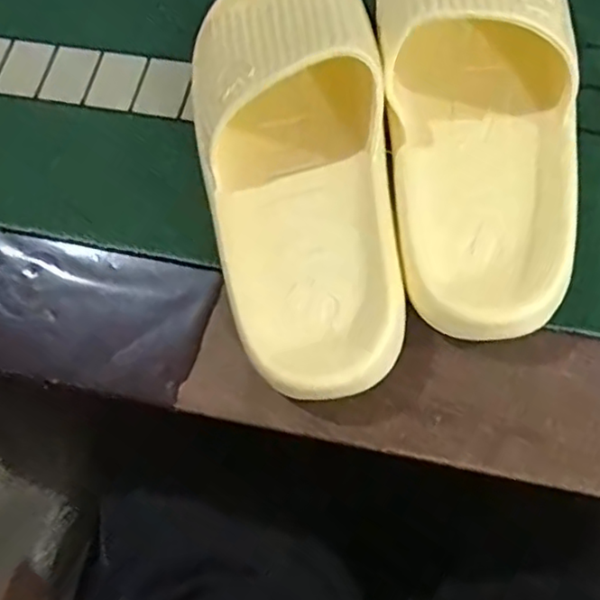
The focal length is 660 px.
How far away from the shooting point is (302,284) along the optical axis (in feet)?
1.065

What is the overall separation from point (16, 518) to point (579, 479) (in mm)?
411

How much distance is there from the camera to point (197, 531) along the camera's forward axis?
0.447m

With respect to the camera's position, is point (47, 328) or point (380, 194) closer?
point (380, 194)

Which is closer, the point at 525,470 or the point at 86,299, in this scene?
the point at 525,470

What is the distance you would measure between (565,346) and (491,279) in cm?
5.0

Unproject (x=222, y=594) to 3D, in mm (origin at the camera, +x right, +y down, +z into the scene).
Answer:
(-48, 183, 432)

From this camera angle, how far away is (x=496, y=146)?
33.4cm

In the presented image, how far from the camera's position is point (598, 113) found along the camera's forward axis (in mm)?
341

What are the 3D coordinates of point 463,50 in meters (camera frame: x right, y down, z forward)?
(0.091, -0.139, 0.352)

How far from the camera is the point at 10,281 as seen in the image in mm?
373

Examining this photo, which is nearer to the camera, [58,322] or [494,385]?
[494,385]

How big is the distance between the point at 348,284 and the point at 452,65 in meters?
0.139

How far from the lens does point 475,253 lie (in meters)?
0.313

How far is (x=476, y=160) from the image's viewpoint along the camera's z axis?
1.089ft

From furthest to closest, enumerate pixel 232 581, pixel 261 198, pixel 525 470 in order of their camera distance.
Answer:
pixel 232 581 > pixel 261 198 > pixel 525 470

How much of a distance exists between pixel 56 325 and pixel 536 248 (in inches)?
9.89

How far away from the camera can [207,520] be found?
44.7 cm

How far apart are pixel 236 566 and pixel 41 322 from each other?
0.198m

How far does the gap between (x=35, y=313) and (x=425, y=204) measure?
0.214 metres

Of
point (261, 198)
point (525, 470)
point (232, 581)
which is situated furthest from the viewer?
point (232, 581)

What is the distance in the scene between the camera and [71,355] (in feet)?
1.179

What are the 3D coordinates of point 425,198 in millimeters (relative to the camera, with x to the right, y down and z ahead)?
(63, -51, 326)
